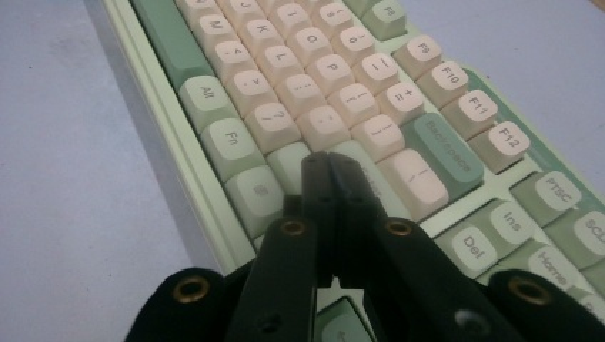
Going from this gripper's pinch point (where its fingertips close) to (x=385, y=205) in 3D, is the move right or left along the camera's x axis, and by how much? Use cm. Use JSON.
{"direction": "right", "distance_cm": 2.2}

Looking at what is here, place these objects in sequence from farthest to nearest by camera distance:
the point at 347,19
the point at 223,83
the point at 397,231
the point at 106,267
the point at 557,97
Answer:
the point at 557,97, the point at 347,19, the point at 223,83, the point at 106,267, the point at 397,231

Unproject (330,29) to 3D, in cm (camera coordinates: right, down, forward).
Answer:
(1.4, -6.9, 15.0)

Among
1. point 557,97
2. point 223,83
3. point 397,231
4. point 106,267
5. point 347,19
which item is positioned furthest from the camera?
point 557,97

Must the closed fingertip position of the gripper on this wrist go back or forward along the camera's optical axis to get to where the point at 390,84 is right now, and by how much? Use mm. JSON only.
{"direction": "forward", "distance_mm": 26}

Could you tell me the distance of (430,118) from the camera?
12.9 centimetres

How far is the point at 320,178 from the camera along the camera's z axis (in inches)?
3.37

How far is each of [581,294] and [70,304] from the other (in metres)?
0.173

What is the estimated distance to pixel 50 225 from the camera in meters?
0.114

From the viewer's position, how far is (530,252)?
4.28 inches

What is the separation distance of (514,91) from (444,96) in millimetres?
109

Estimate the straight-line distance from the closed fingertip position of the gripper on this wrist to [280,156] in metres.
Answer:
0.021

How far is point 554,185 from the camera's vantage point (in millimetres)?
120

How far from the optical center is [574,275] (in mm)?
106

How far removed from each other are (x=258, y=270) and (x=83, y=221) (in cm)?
9.4

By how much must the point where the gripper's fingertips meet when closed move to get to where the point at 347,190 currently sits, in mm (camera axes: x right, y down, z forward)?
(3, -2, -33)

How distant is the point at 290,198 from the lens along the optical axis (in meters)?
0.093

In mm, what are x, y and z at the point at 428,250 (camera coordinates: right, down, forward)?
(27, 17, 65)

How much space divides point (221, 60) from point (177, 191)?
5.8 cm

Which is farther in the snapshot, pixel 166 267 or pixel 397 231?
pixel 166 267

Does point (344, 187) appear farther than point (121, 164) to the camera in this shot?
No

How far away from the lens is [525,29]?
0.253 metres

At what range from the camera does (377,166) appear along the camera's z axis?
4.85 inches

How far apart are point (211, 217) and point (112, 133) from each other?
2.71 inches

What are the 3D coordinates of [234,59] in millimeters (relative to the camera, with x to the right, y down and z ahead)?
(-29, -48, 132)

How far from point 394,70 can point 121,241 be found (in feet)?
0.437

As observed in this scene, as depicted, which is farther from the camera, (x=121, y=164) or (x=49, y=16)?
(x=49, y=16)
